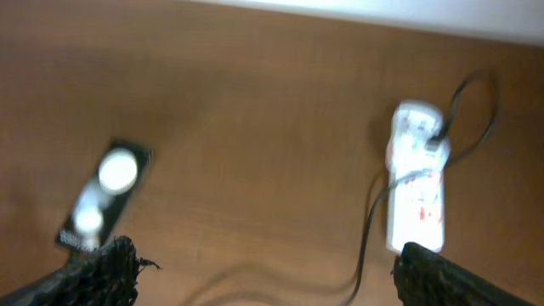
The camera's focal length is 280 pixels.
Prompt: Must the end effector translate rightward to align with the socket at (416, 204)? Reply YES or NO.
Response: YES.

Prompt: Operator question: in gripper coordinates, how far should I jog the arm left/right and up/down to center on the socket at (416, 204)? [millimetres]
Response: right: 191, down: 140

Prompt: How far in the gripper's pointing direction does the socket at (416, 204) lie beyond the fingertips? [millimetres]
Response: 227

